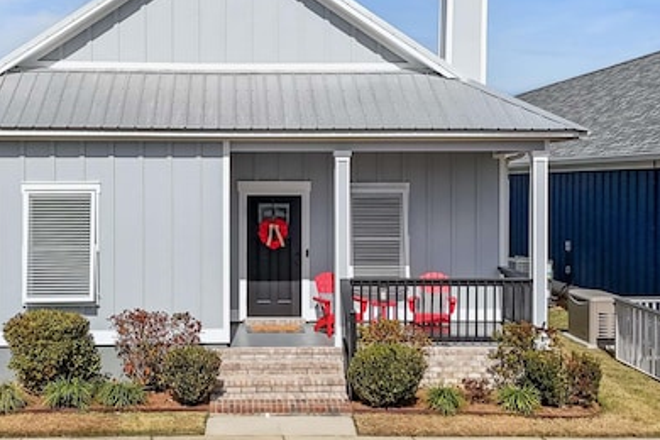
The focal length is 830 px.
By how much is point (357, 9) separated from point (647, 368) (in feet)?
23.9

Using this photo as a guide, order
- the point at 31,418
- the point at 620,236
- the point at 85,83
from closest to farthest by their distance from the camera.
the point at 31,418 < the point at 85,83 < the point at 620,236

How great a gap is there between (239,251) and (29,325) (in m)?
4.11

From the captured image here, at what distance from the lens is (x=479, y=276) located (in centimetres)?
1439

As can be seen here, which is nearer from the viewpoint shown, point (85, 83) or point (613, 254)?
point (85, 83)

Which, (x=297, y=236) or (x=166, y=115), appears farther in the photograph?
(x=297, y=236)

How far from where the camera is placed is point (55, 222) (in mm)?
11616

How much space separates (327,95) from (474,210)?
3.34m

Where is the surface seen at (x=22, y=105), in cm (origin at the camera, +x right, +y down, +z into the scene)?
(-455, -169, 1192)

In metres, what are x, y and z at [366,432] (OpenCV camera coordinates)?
(0.43, 2.55, 10.14)

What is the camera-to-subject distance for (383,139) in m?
12.4

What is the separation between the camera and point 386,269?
1427cm

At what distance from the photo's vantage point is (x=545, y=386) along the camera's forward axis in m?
11.3

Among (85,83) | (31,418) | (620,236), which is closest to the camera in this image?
(31,418)

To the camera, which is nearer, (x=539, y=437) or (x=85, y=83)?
(x=539, y=437)

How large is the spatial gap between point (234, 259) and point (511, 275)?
4.54 m

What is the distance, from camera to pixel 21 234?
11622 millimetres

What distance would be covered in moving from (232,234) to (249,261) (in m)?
0.56

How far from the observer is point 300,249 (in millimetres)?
14192

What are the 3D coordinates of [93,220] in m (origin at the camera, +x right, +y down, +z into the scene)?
(-3.40, 0.01, 11.73)

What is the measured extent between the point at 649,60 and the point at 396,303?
44.0ft

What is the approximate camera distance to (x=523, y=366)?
11.5m

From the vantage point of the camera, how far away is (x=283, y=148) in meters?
12.4
